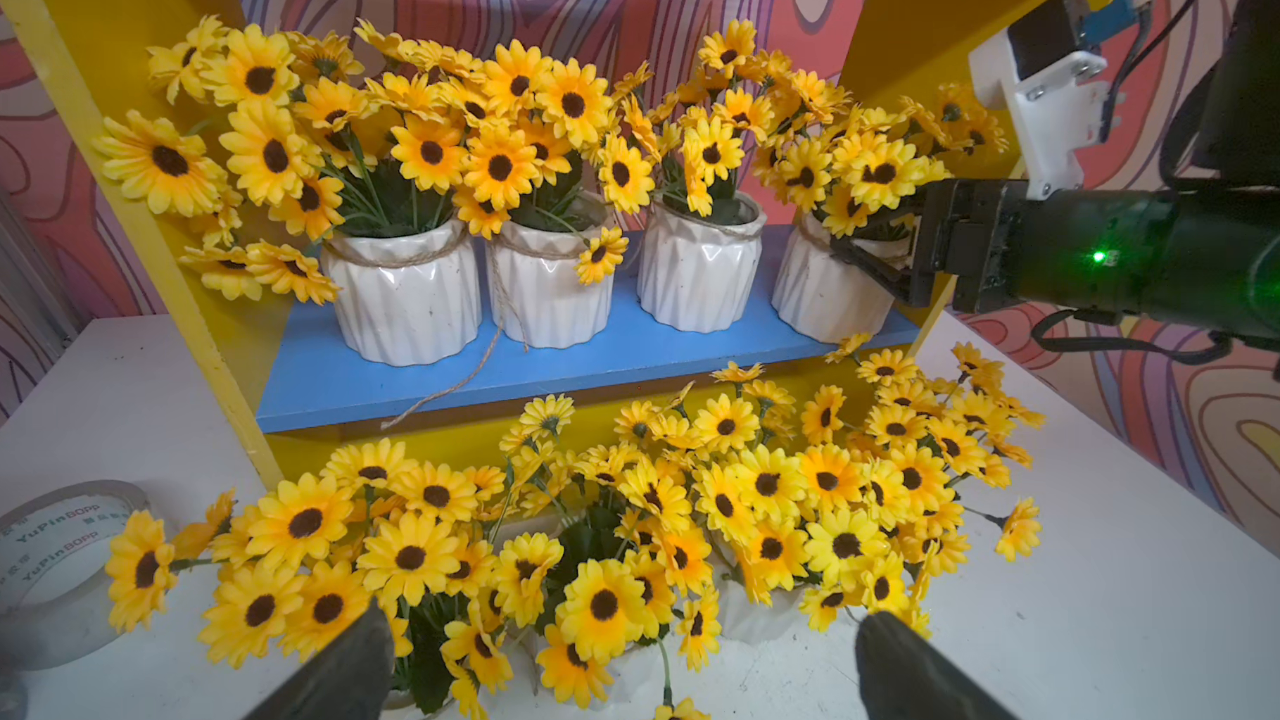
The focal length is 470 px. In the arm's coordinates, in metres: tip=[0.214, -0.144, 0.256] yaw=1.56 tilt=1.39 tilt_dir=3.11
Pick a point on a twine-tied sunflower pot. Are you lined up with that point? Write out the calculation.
Twine-tied sunflower pot: at (409, 303)
Where the gripper would land if lowered straight down: below the image
Error right in the image ≈ -0.117 m
Error up in the image ≈ 0.195 m
Image right, in the arm's axes = (cos(yaw), sin(yaw)) = (cos(1.56), sin(1.56)) = (0.011, 1.000)
Image up, in the arm's axes = (-sin(yaw), cos(yaw)) = (-1.000, 0.011)
Move = error right · image right + error up · image up = -0.117 · (0.011, 1.000) + 0.195 · (-1.000, 0.011) = (-0.196, -0.115) m
Target = tip + move = (0.214, -0.144) + (-0.196, -0.115) = (0.018, -0.259) m
Distance to move = √((-0.196)² + (-0.115)²) = 0.227 m
Lined up (within 0.02 m)? 0.227 ≥ 0.02, so no
